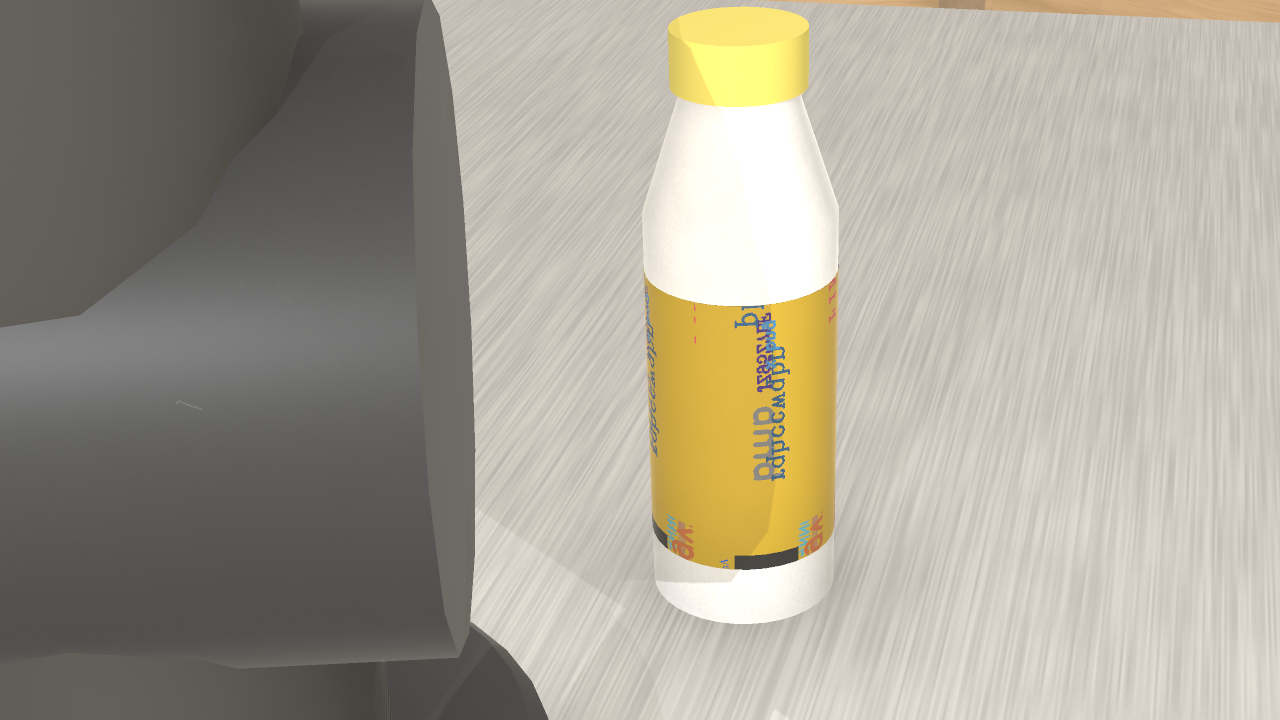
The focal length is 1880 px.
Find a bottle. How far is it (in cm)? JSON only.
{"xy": [741, 325], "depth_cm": 40.6}
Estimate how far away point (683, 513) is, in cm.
43.3
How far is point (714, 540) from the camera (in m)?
0.43
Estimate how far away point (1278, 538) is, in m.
0.47
